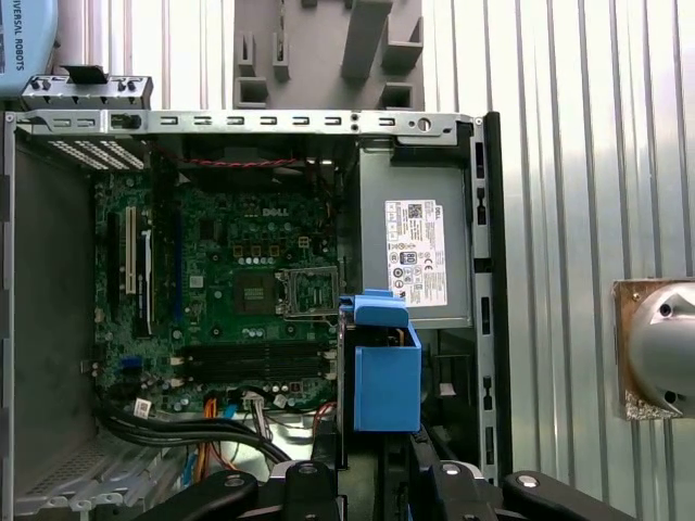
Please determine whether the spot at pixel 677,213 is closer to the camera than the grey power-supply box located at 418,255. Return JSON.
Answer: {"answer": false}
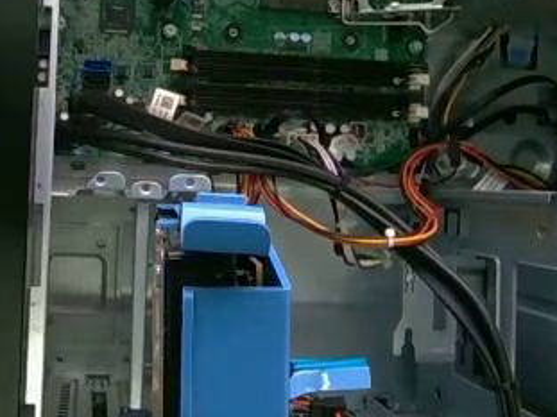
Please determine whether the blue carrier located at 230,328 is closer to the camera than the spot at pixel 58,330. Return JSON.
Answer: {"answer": true}
